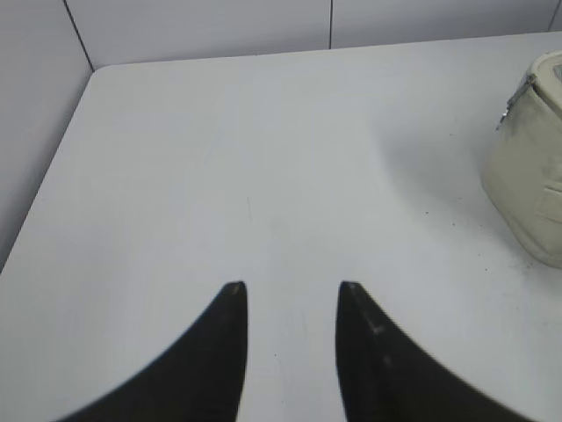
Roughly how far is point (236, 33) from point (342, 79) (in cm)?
19.9

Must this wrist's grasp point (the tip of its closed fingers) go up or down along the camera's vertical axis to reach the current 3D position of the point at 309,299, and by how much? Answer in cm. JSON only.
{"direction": "down", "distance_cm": 5.8}

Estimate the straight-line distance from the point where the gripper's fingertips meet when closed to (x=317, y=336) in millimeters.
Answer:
265

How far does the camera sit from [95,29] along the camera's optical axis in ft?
2.228

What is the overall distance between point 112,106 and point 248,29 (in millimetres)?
251

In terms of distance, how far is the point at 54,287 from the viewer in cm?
41.9

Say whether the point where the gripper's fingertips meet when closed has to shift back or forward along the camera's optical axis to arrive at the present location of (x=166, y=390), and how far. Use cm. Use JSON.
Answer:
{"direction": "back", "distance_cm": 5.1}

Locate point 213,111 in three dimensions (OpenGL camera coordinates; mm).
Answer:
(-95, 120, -609)

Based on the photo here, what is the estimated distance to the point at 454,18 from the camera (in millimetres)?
741

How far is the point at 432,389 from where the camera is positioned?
7.0cm

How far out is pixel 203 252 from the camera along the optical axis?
43.8 cm

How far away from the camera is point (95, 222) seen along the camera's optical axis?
0.474 meters

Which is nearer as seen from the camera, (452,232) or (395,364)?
(395,364)

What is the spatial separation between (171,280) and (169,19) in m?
0.451

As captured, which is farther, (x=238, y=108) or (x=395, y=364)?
(x=238, y=108)

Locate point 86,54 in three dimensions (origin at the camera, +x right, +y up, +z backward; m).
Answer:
(-0.315, 0.231, -0.706)

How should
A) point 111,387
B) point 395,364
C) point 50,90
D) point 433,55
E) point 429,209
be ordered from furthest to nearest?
point 433,55, point 50,90, point 429,209, point 111,387, point 395,364

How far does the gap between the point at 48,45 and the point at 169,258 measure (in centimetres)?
37.3

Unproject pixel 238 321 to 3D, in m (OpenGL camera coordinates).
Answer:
(-0.010, -0.029, -0.101)

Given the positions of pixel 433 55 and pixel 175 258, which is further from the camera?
pixel 433 55

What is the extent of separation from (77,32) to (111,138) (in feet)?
0.734

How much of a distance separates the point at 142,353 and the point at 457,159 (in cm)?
39.9

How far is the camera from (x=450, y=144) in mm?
535

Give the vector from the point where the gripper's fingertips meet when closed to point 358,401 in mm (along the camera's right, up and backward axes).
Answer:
(14, -8, 28)

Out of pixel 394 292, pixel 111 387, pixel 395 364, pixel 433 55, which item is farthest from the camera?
pixel 433 55

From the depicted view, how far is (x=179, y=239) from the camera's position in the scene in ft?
1.482

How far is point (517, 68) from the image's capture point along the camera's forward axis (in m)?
0.644
